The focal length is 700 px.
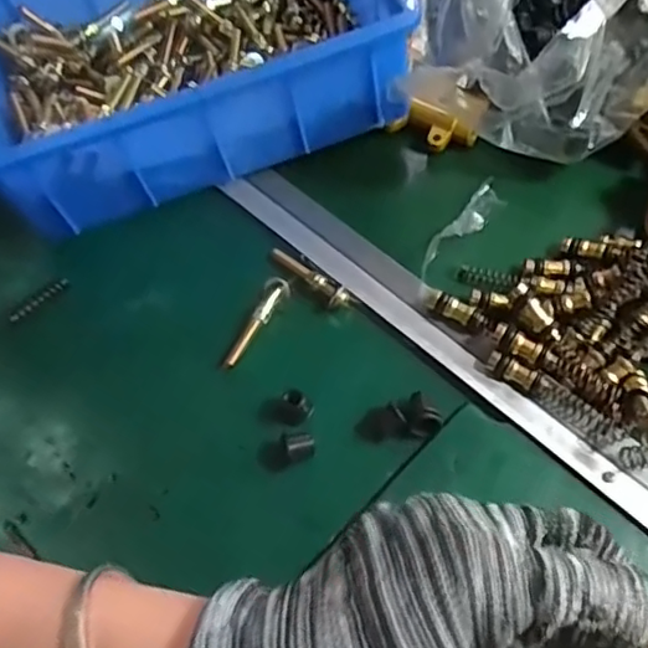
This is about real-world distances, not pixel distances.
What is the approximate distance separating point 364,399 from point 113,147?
0.214 metres

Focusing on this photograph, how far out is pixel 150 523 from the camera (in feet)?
1.242

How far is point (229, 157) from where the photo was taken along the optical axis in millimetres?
472

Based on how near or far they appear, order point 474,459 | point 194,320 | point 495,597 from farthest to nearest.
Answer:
point 194,320
point 474,459
point 495,597

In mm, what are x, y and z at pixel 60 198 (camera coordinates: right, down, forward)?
(-165, -79, 455)

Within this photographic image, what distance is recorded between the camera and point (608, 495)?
356mm

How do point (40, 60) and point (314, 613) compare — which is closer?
point (314, 613)

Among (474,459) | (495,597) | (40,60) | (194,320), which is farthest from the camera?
(40,60)

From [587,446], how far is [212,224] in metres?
0.281

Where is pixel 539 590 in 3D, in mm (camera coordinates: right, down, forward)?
(50, 62, 159)

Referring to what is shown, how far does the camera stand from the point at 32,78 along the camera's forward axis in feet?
1.712

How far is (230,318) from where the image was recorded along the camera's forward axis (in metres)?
0.452

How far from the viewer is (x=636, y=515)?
35.0cm

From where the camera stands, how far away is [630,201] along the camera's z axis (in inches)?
19.41

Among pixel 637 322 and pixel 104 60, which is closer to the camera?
pixel 637 322

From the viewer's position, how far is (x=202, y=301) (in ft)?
1.550

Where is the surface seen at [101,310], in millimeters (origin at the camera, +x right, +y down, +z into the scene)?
(-146, -8, 474)

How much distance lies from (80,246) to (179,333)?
9.2 centimetres

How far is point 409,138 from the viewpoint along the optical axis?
52.8 centimetres

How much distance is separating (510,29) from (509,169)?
0.308ft

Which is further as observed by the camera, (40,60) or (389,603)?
(40,60)

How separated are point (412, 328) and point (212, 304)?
5.23 inches

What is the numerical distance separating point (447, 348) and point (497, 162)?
0.539 ft
